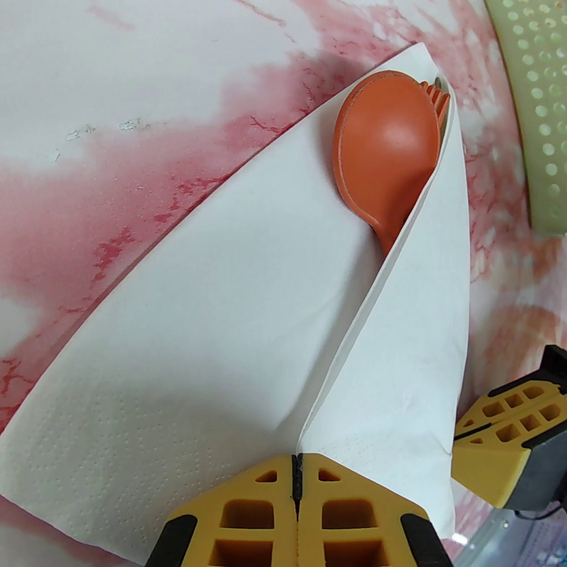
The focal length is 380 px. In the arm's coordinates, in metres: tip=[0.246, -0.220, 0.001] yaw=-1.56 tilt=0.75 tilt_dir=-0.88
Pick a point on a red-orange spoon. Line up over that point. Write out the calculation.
Red-orange spoon: at (388, 149)
Where the gripper would land: (277, 457)
Error right in the image ≈ 0.027 m
Error up in the image ≈ 0.083 m
Image right, in the arm's axes = (cos(yaw), sin(yaw)) = (cos(-1.56), sin(-1.56)) = (0.011, -1.000)
Image up, in the arm's axes = (-sin(yaw), cos(yaw)) = (1.000, 0.011)
Move = error right × image right + error up × image up = 0.027 × (0.011, -1.000) + 0.083 × (1.000, 0.011) = (0.083, -0.026) m
Target = tip + move = (0.246, -0.220) + (0.083, -0.026) = (0.329, -0.246) m
Distance to move = √(0.083² + (-0.026)²) = 0.087 m
Lined up before the move (within 0.02 m)? 0.087 ≥ 0.02, so no
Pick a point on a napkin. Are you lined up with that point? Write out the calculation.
Napkin: at (217, 310)
Where the gripper would land: (277, 457)
Error right in the image ≈ -0.016 m
Error up in the image ≈ 0.040 m
Image right, in the arm's axes = (cos(yaw), sin(yaw)) = (cos(-1.56), sin(-1.56)) = (0.011, -1.000)
Image up, in the arm's axes = (-sin(yaw), cos(yaw)) = (1.000, 0.011)
Move = error right × image right + error up × image up = -0.016 × (0.011, -1.000) + 0.040 × (1.000, 0.011) = (0.040, 0.016) m
Target = tip + move = (0.246, -0.220) + (0.040, 0.016) = (0.286, -0.204) m
Distance to move = √(0.040² + 0.016²) = 0.043 m
Lined up (within 0.02 m)? 0.043 ≥ 0.02, so no
